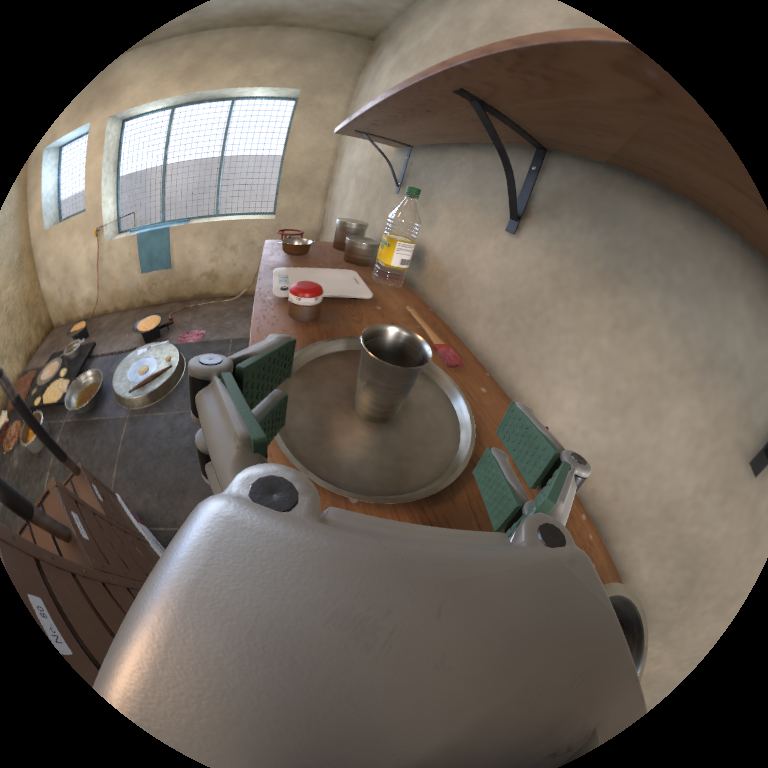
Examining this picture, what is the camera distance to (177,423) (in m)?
0.978

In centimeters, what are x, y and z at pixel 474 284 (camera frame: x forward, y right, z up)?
(47.4, 18.7, 20.5)

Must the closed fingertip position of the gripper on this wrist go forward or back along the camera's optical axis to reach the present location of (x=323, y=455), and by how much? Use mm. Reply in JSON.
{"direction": "forward", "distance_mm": 128}

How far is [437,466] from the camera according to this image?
28.1cm

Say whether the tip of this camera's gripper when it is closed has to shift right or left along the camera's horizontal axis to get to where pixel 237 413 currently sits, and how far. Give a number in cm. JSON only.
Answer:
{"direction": "left", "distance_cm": 4.0}

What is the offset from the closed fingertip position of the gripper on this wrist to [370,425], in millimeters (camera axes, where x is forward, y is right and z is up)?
(173, -22, -34)

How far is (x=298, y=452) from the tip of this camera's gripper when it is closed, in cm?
16.4

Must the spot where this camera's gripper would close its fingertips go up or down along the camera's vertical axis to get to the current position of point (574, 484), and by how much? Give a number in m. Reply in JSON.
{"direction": "down", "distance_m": 0.021}

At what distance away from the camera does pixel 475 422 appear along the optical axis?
35.4 cm

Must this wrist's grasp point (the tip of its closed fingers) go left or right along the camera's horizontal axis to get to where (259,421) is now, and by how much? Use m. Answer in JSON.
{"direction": "left", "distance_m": 0.059}

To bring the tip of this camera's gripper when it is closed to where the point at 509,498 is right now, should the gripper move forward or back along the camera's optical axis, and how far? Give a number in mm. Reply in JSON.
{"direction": "back", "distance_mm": 30}

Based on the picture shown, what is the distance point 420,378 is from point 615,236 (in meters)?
0.375

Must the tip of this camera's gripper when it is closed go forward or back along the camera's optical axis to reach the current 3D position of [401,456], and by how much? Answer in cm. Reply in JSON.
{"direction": "forward", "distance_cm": 15.2}

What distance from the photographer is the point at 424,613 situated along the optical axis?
22 millimetres

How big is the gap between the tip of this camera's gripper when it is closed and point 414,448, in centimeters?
17.8

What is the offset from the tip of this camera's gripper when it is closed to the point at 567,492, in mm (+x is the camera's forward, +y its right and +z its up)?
(-71, 49, -17)

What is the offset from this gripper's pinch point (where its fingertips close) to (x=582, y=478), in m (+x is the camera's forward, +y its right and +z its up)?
(-0.057, 0.070, -0.020)

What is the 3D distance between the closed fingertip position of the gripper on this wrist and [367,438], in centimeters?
16.7

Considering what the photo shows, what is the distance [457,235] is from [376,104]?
34.8cm

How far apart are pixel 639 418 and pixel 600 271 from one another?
0.206 meters
